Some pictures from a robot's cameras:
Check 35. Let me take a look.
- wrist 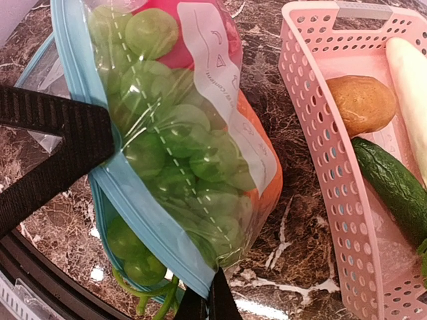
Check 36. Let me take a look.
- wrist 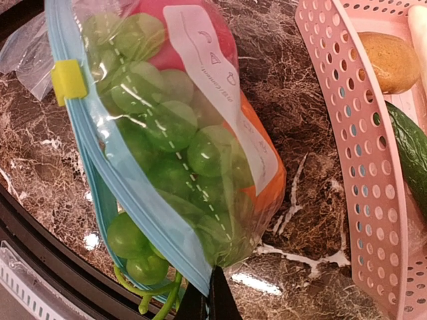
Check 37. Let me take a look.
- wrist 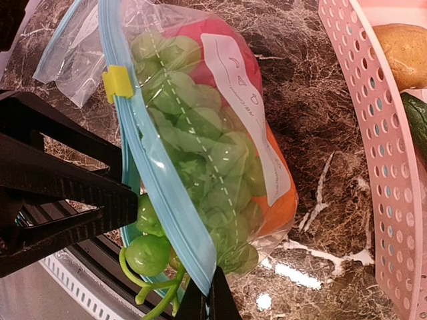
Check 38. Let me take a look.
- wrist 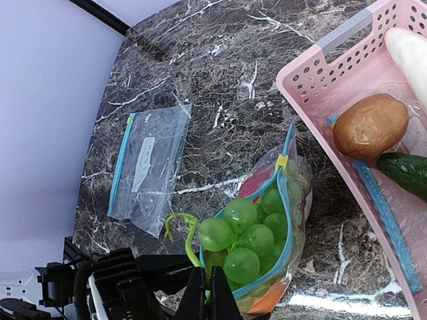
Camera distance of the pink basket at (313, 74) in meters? Approximately 0.219m.
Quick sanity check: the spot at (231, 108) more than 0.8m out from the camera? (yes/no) No.
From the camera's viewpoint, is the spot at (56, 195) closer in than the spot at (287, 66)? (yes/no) No.
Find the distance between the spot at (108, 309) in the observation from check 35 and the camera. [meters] Approximately 0.189m.
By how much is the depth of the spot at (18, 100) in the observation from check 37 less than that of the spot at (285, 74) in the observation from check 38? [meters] 0.129m.
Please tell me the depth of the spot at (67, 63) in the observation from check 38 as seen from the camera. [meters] Approximately 0.554m.
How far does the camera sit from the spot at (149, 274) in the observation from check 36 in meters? Approximately 0.084m.
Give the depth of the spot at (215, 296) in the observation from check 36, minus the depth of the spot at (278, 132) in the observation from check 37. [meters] -0.119m.
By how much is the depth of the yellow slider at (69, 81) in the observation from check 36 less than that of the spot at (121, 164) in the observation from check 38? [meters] 0.401m.
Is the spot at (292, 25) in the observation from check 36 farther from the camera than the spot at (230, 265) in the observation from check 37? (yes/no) Yes.
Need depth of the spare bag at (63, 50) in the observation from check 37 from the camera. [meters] Approximately 0.266m.
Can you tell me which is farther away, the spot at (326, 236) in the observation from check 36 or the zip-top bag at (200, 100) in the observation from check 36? The spot at (326, 236) in the observation from check 36.
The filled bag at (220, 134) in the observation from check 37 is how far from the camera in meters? Approximately 0.086m.
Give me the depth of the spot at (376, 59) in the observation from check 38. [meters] Approximately 0.222m.
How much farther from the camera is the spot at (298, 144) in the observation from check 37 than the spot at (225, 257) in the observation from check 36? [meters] 0.094m.
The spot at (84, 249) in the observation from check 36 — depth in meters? Approximately 0.184m.
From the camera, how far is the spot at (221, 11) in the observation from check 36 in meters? Approximately 0.201m.
